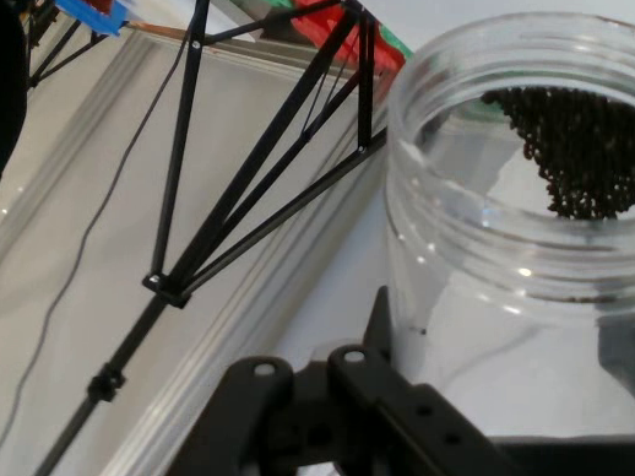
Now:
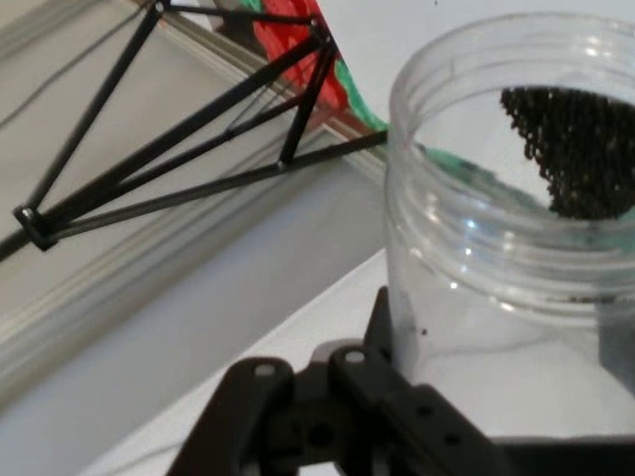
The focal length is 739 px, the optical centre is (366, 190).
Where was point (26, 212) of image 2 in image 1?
[154, 279]
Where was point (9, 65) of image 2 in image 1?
[97, 139]
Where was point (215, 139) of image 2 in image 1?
[294, 145]
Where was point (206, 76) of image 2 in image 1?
[268, 85]
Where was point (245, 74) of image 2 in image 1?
[302, 69]
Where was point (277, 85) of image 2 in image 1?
[334, 68]
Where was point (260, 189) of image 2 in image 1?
[355, 175]
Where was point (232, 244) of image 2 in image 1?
[348, 237]
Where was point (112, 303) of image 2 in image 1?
[261, 328]
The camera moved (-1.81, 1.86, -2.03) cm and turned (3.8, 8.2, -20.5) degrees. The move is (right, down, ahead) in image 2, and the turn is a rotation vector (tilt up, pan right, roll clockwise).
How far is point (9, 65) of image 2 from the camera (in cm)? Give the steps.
Match in image 1: (97, 139)
Lens distortion: small
Without the rotation = (97, 139) rotated by (-3.8, -8.2, 20.5) degrees = (3, 70)
Shift in x = 3 - 9 = -6 px, too small to triangulate
Depth by eye ≈ 246.4 cm
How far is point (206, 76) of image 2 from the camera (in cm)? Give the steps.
Match in image 1: (268, 85)
Lens distortion: small
Without the rotation = (268, 85) rotated by (-3.8, -8.2, 20.5) degrees = (197, 85)
Shift in x = 197 - 206 = -9 px, too small to triangulate
Depth by eye ≈ 175.8 cm
